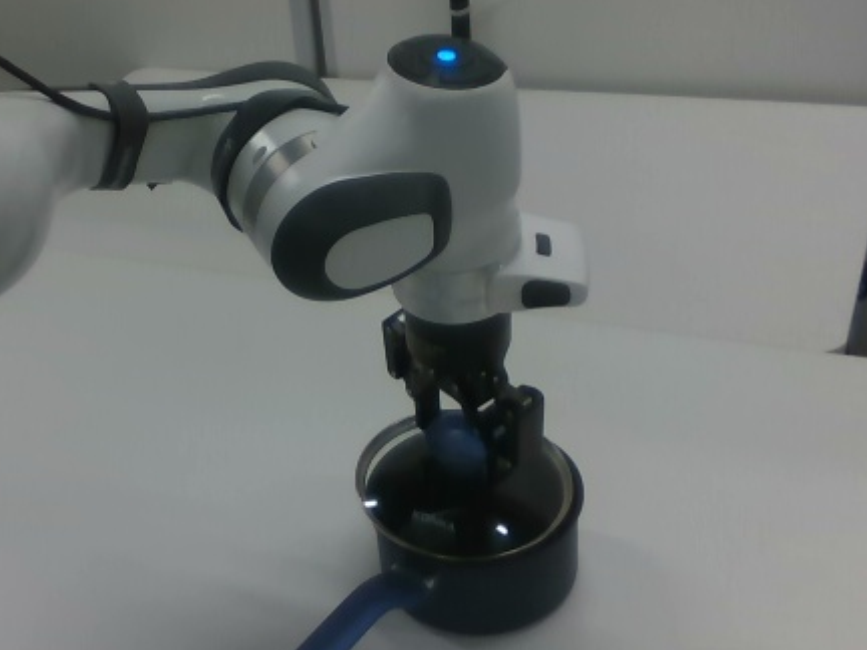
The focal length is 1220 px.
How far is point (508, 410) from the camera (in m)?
0.840
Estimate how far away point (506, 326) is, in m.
0.831
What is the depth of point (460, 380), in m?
0.870
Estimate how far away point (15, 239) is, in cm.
61.4
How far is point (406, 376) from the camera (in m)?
0.947
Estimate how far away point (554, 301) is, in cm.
79.3
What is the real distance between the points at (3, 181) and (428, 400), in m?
0.449
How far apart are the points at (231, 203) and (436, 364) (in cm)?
19.1
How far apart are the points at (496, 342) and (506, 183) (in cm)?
13.3
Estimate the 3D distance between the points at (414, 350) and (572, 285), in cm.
12.4
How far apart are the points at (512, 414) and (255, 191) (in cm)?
25.0
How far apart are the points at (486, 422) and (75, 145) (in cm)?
35.8
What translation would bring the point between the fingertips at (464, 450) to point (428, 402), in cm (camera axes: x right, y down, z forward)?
-2.7, -3.7, 0.6
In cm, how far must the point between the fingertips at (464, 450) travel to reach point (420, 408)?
4.7
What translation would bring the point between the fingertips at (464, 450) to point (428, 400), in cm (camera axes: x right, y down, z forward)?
-2.8, -3.9, 0.5
